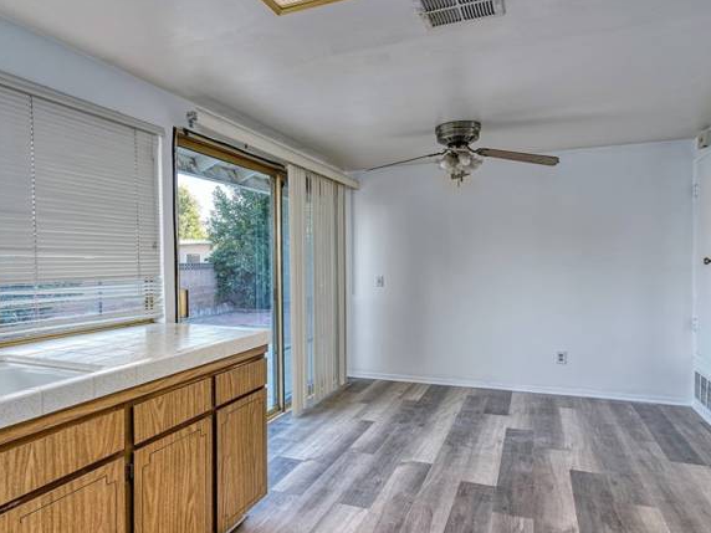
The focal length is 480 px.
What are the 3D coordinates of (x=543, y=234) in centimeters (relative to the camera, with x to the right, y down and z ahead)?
(179, -31, 466)

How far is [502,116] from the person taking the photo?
338 cm

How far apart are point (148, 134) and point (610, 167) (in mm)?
3923

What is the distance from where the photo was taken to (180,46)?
2.15m

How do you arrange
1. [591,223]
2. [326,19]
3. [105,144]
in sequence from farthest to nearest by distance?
[591,223] → [105,144] → [326,19]

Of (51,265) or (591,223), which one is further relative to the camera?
(591,223)

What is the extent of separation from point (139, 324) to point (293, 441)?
1.49 m

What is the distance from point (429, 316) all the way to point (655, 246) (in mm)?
2119

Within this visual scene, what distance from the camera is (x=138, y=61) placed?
90.2 inches

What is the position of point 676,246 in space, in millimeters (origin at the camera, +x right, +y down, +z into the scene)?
(2782, -172, 4306)

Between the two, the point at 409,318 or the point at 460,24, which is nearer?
the point at 460,24

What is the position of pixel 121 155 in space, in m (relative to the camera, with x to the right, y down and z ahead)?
(-1.22, -0.57, 2.42)

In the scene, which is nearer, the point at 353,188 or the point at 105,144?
the point at 105,144

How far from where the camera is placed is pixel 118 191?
7.91 feet

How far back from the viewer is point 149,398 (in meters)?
1.75

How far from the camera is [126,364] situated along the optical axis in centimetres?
167

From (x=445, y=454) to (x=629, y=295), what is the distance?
2.43m

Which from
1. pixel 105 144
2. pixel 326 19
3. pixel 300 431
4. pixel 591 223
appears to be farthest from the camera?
pixel 591 223

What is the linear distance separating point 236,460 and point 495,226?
347 cm

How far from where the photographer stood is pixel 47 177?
6.72 feet

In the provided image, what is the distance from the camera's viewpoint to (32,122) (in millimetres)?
1983

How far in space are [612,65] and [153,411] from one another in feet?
8.90

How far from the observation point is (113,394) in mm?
1593
